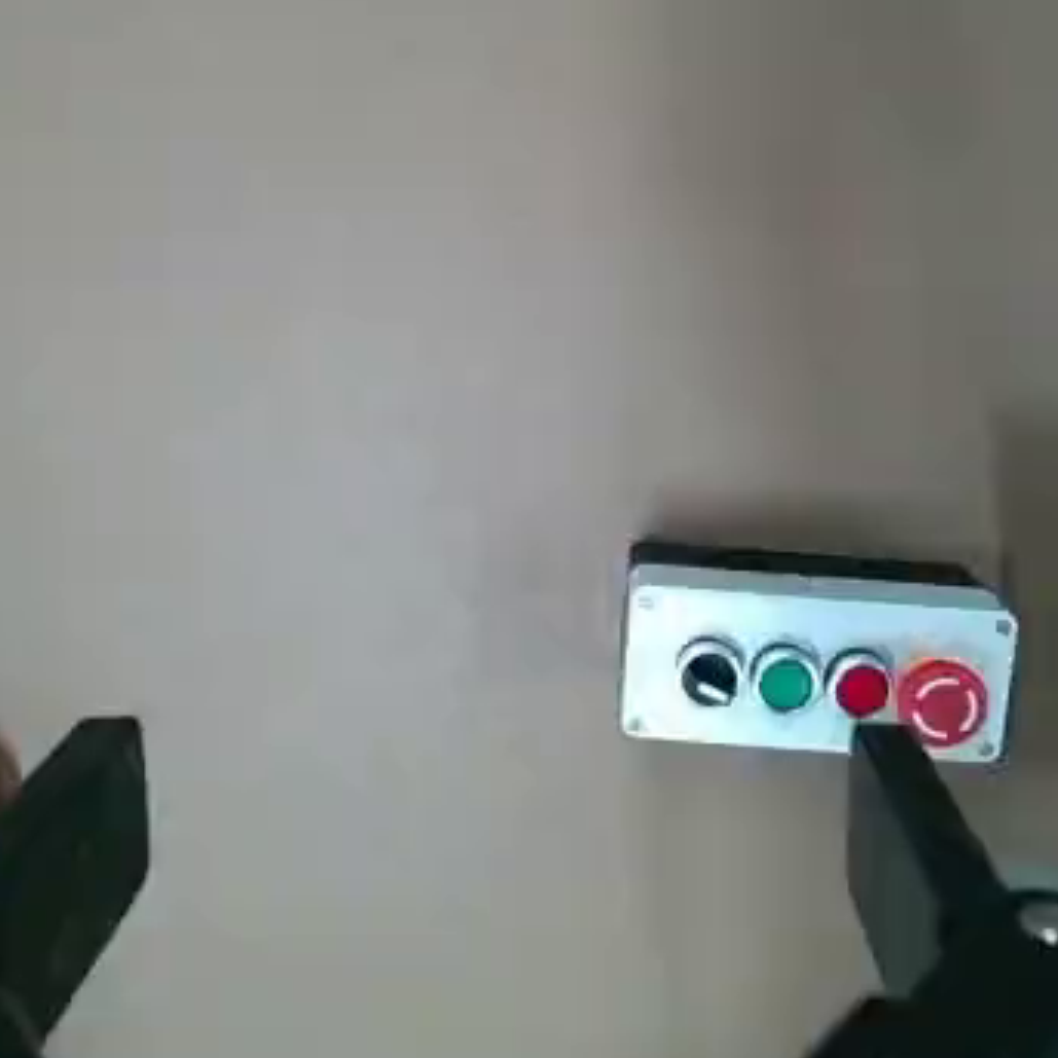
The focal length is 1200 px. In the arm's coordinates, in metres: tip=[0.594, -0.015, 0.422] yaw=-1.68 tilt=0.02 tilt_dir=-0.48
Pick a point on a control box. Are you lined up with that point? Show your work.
Control box: at (822, 667)
Going straight down, the gripper lands at: (561, 362)
Offset right in the picture ≈ 0.115 m
Offset up in the picture ≈ -0.127 m
Picture right, in the arm's axes = (cos(yaw), sin(yaw)) = (cos(-1.68), sin(-1.68)) = (-0.109, -0.994)
Picture up, in the arm's axes = (-sin(yaw), cos(yaw)) = (0.994, -0.109)
Move = offset right · picture right + offset up · picture up = 0.115 · (-0.109, -0.994) + (-0.127) · (0.994, -0.109) = (-0.139, -0.100) m
New position = tip + move = (0.594, -0.015) + (-0.139, -0.100) = (0.455, -0.115) m
Distance to move = √((-0.139)² + (-0.100)²) = 0.171 m
Lined up (within 0.02 m)? 0.171 ≥ 0.02, so no
